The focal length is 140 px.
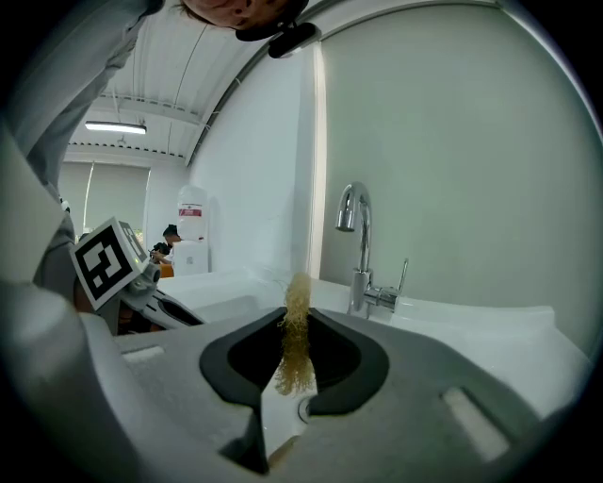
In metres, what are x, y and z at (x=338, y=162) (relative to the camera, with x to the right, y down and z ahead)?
(0.157, -0.306, 0.522)

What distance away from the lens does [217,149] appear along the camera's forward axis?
48.43 inches

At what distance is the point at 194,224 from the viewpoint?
106.7cm

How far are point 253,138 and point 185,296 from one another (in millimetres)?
843

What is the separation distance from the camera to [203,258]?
1.115 metres

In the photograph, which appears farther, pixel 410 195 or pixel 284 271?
pixel 284 271

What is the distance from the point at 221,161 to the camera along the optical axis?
1.060 meters

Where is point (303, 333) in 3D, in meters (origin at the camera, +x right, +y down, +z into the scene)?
(0.003, 0.066, 0.088)

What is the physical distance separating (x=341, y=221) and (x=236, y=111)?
158.8 cm

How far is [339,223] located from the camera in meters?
0.157

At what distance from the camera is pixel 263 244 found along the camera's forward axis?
59.0cm

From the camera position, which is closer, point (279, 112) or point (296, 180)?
point (296, 180)

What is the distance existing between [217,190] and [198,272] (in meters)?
0.730

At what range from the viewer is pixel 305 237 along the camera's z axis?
536 mm

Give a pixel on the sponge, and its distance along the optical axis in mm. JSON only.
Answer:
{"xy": [296, 339], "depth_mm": 87}

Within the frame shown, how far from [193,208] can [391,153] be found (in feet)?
4.511

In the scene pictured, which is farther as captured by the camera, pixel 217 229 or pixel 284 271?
pixel 217 229

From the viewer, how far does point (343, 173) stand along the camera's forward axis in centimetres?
50.8
